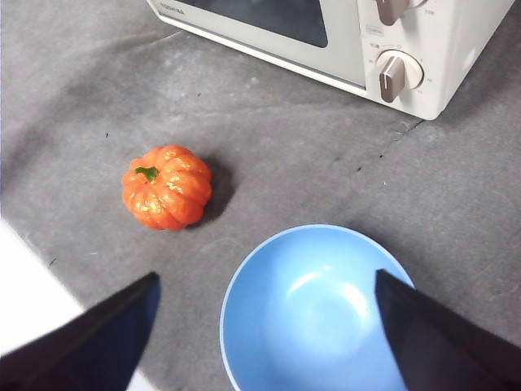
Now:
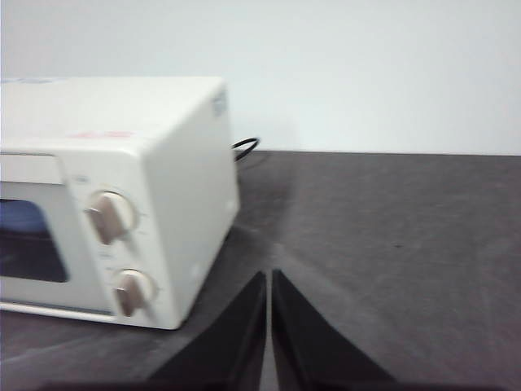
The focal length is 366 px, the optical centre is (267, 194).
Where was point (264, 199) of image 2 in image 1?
hidden
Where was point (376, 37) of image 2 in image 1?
out of view
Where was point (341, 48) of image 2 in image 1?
out of view
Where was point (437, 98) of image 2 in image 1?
out of view
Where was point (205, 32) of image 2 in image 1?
out of view
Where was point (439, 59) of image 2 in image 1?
out of view
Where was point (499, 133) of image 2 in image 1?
out of view
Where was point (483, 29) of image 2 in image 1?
out of view
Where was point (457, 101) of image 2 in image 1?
out of view
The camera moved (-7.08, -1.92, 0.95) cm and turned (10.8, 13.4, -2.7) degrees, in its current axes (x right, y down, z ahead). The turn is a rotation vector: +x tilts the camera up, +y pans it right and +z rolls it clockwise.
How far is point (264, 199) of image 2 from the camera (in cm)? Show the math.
Match in image 1: hidden, so can't triangulate
Depth ≈ 53.2 cm
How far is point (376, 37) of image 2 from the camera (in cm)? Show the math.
Match in image 1: out of view, so can't triangulate
Depth ≈ 57.3 cm
